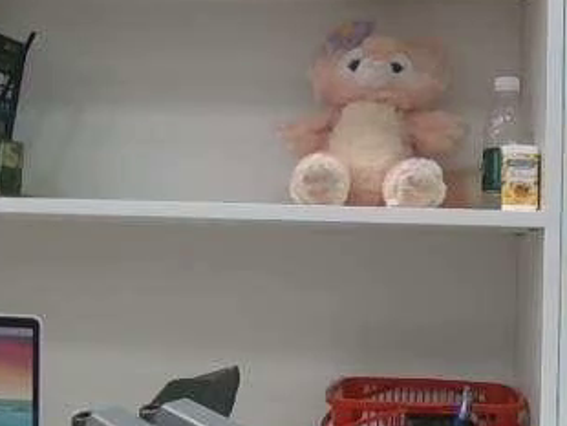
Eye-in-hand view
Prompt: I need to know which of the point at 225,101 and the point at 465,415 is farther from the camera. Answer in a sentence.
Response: For the point at 225,101 versus the point at 465,415, the deeper object is the point at 225,101.

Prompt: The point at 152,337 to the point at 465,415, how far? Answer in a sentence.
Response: Measured in 3D, the distance from the point at 152,337 to the point at 465,415 is 0.508 m.

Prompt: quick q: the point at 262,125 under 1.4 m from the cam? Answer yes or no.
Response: Yes

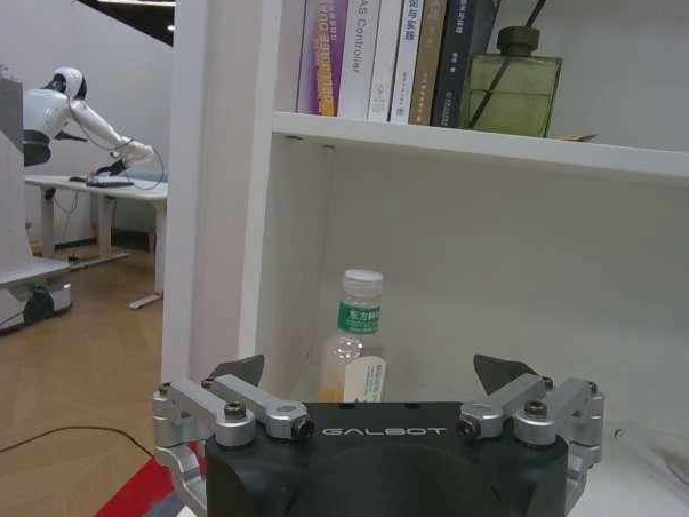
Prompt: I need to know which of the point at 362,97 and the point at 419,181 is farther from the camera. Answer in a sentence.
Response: For the point at 362,97 versus the point at 419,181, the deeper object is the point at 419,181.

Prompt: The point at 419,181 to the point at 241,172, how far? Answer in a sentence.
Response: Measured in 3D, the distance from the point at 419,181 to the point at 241,172 is 0.264 m.

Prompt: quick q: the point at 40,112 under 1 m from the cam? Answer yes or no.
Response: No

